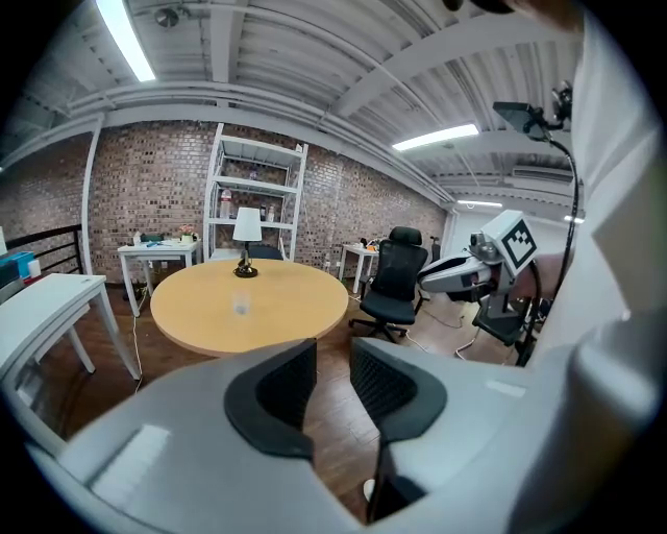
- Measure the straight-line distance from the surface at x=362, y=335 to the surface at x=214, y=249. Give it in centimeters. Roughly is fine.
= 219
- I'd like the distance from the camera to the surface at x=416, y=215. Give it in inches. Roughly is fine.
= 163
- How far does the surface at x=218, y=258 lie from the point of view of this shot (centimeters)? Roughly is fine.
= 150
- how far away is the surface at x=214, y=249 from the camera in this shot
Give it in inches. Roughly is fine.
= 72
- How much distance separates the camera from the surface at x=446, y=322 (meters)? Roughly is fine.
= 2.09
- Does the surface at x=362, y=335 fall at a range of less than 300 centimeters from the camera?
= Yes
